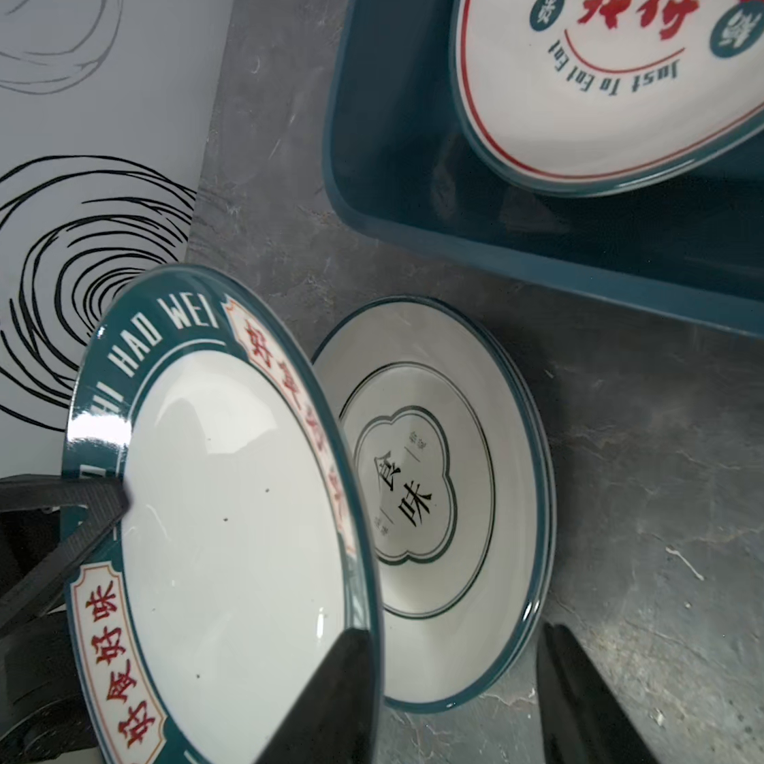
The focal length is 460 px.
In the tool frame, the plastic bin located at (733,264)'s up/down displacement from the approach line is 0.05 m up.
To bring the tool in line with the plastic bin located at (733,264), nudge it right.
